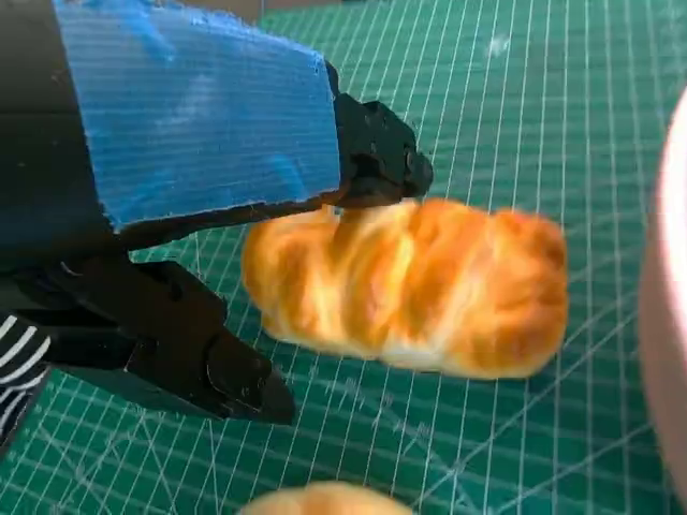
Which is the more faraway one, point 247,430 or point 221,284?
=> point 221,284
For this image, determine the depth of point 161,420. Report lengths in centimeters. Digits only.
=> 17.2
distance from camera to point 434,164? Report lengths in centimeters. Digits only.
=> 20.4
